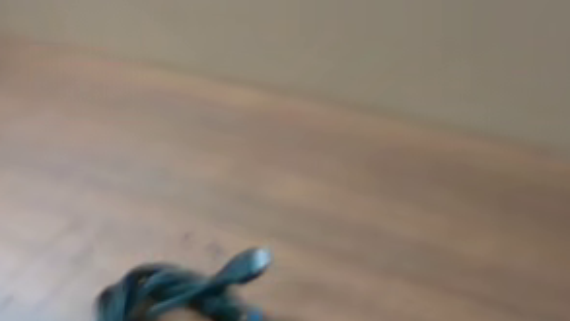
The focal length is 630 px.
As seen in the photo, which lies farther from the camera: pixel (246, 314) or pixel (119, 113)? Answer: pixel (119, 113)
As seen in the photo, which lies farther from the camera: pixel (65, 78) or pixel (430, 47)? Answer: pixel (65, 78)
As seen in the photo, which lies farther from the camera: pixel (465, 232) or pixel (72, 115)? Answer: pixel (72, 115)
